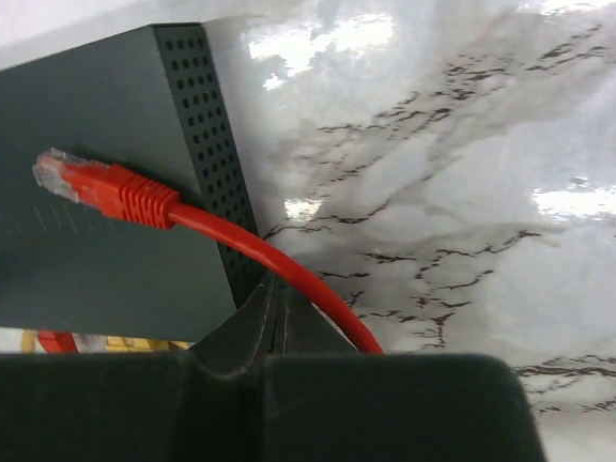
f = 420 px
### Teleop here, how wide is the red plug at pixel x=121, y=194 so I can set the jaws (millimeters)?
14 millimeters

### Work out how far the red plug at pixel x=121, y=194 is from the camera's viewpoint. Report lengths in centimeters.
11.6 centimeters

